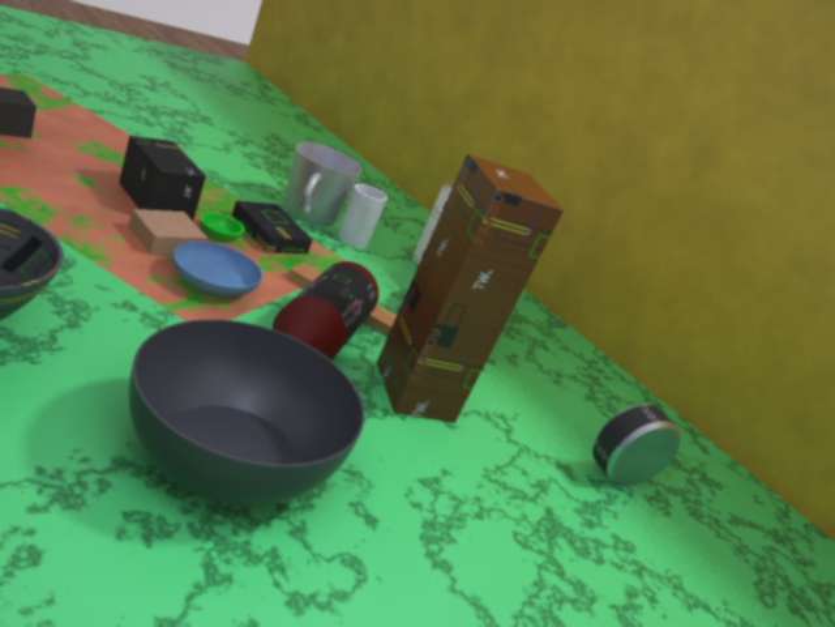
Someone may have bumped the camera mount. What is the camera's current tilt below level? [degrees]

25

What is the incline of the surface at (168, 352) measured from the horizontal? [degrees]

78

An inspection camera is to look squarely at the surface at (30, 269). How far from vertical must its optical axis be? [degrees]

59

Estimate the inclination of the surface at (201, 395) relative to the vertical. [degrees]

45

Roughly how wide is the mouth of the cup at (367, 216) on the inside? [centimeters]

4.1

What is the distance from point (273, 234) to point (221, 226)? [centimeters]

6.6

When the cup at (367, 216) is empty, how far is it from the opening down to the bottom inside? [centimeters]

6.9

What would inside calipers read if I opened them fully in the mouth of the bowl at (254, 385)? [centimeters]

16.7

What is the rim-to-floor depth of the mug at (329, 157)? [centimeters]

8.3

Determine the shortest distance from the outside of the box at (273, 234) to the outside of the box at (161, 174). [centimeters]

6.6

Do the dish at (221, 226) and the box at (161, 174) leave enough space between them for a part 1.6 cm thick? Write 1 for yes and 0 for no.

0

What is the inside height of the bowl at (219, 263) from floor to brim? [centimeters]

1.8

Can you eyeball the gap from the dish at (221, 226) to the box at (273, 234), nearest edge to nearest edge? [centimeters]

1.6

